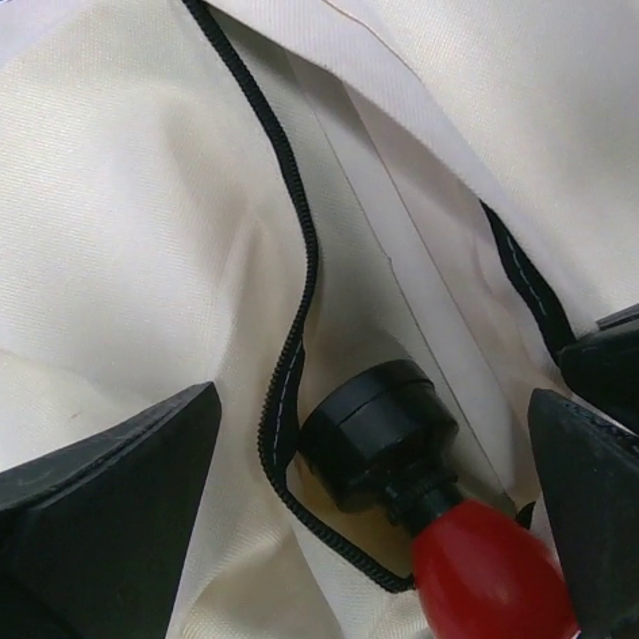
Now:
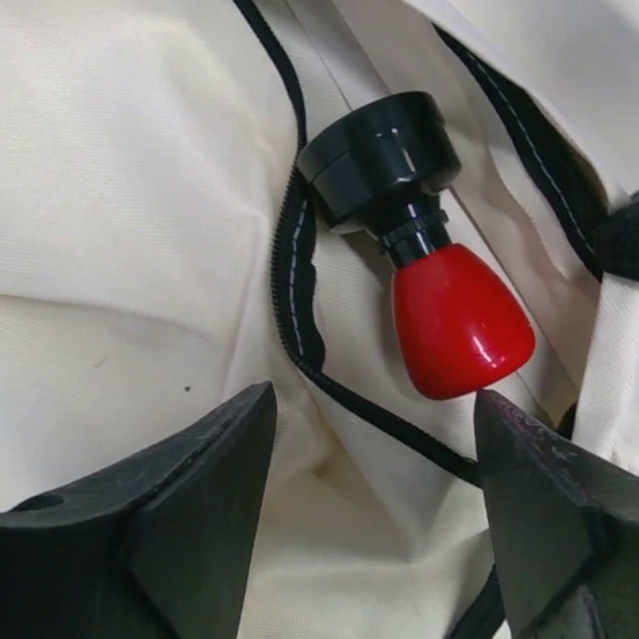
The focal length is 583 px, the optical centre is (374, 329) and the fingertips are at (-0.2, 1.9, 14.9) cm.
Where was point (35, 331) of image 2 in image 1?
[25, 377]
